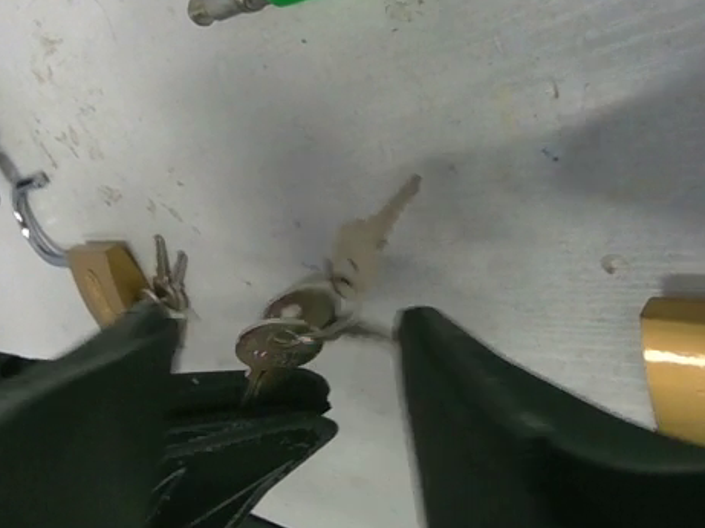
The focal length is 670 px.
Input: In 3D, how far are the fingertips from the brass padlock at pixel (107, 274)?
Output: 8.4 in
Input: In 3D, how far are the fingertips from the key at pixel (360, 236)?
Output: 2.9 in
